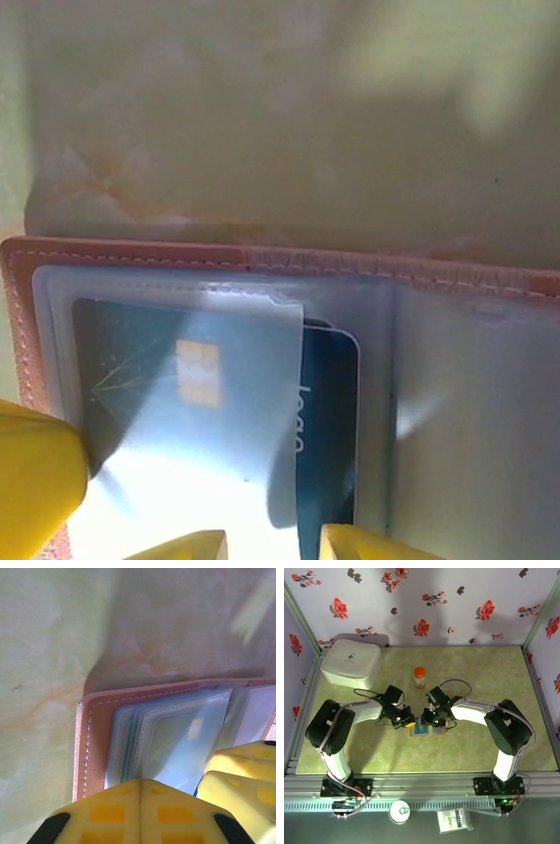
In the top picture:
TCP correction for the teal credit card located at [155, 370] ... 2 centimetres to the left, then 2 centimetres up
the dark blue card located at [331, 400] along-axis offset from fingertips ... 1 centimetre
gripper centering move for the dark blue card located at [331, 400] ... 1 centimetre to the right, then 2 centimetres up
